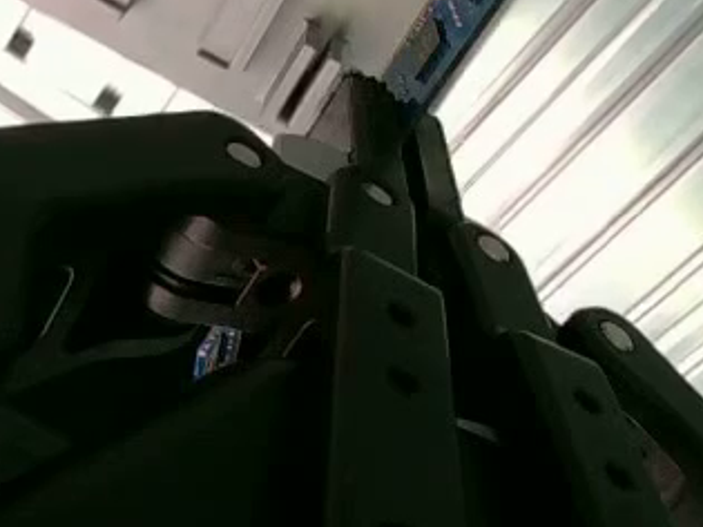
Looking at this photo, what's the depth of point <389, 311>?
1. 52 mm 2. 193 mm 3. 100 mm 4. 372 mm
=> 3. 100 mm
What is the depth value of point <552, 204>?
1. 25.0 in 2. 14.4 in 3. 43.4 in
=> 2. 14.4 in
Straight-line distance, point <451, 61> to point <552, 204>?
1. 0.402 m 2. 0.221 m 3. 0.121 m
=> 2. 0.221 m
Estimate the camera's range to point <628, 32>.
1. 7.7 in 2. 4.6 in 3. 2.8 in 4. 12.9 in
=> 4. 12.9 in
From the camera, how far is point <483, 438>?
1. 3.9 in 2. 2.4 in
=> 1. 3.9 in
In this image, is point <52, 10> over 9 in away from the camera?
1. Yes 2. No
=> 1. Yes
